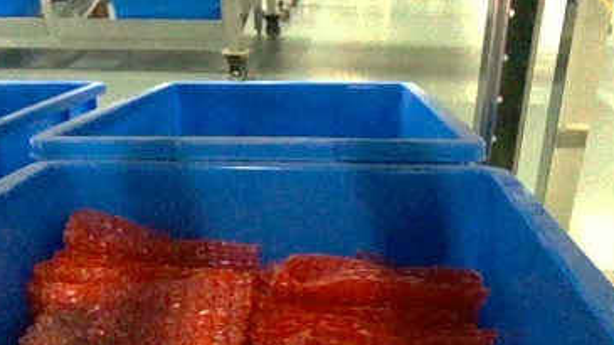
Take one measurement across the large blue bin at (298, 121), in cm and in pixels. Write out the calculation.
Actual size ≈ 34.7 cm
Opposite edges: (75, 120), (461, 123)
Apparent size = √((461 − 75)² + (123 − 120)²) = 386 px
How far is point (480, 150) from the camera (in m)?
0.523
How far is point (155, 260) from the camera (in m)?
0.467
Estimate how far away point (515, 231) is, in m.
0.401
